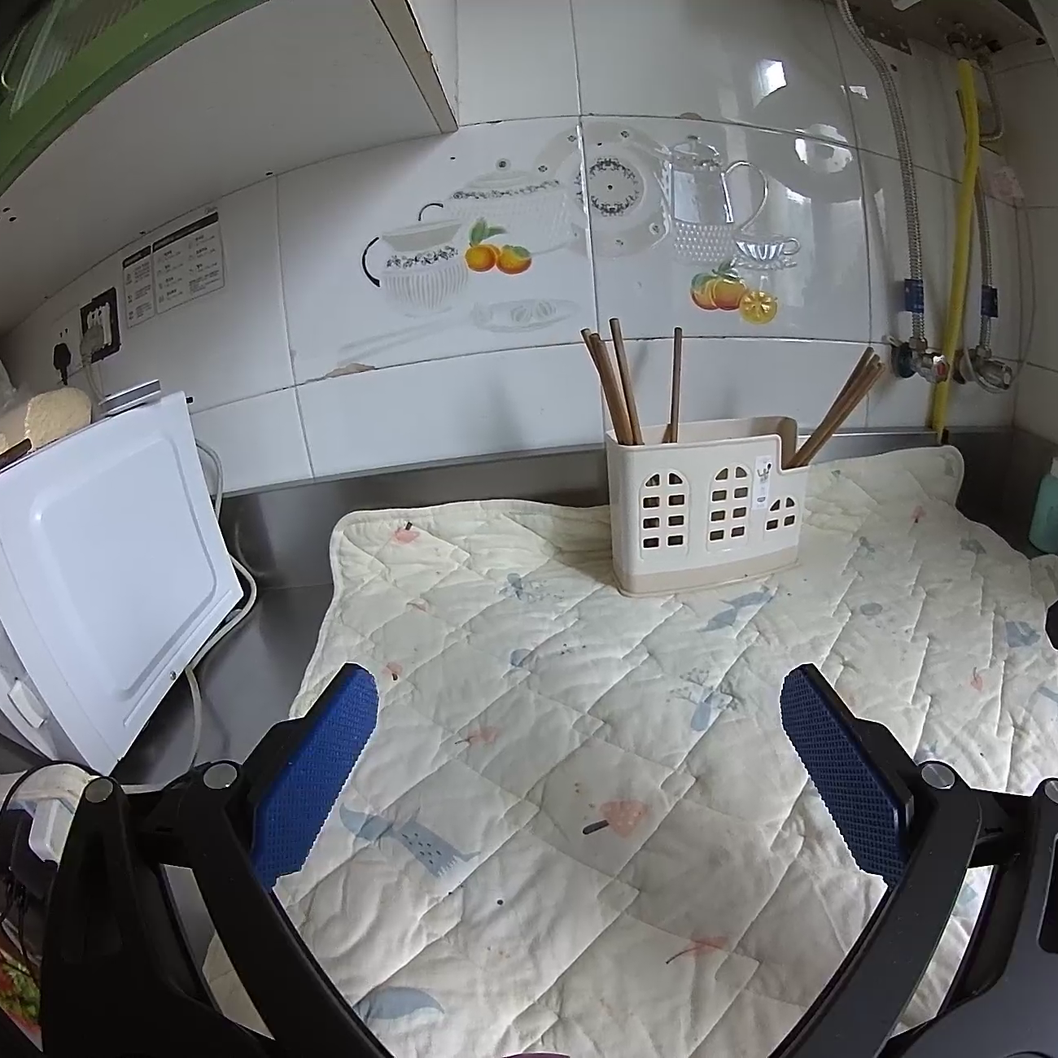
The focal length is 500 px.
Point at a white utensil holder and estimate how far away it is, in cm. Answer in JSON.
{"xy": [706, 509], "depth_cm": 43.1}
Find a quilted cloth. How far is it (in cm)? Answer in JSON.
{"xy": [580, 842], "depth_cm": 23.1}
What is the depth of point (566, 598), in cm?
46.1
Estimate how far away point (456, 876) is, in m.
0.211
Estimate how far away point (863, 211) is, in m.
0.435
